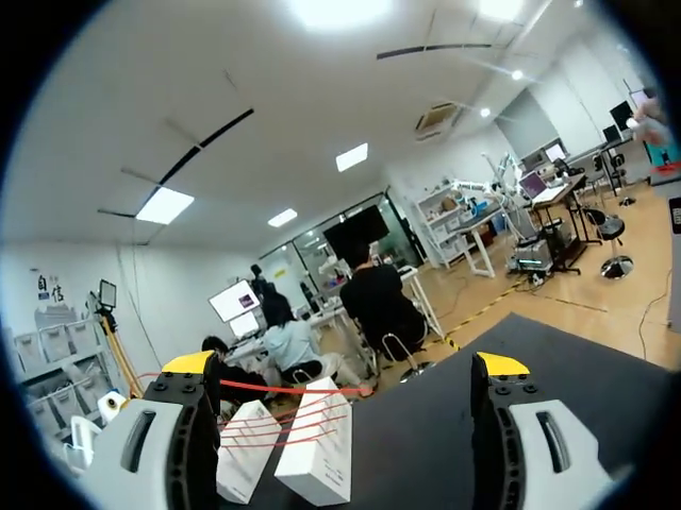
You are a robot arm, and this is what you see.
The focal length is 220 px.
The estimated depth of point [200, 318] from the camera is 2.86 m.
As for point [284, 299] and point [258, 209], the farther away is point [258, 209].
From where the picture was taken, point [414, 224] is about 4.86 m away.
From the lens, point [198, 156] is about 1.70 m away.
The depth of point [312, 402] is 0.36 m.
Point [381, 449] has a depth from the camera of 0.29 m.
